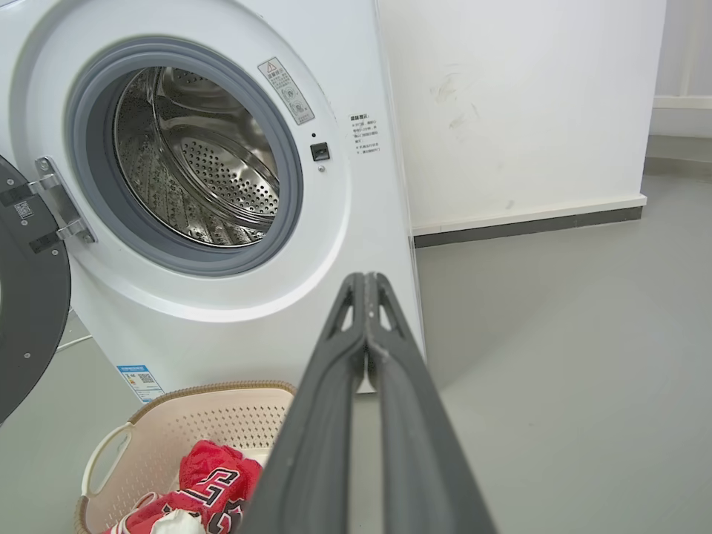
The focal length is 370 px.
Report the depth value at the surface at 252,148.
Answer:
approximately 865 mm
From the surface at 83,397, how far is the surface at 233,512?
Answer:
approximately 658 mm
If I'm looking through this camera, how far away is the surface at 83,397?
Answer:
approximately 901 mm
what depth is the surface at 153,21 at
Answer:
approximately 416 mm
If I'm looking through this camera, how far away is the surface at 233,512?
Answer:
approximately 489 mm
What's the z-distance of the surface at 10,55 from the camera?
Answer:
approximately 433 mm
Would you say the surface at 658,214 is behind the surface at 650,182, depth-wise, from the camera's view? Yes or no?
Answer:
no
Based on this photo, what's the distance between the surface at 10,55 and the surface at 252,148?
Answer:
approximately 470 mm
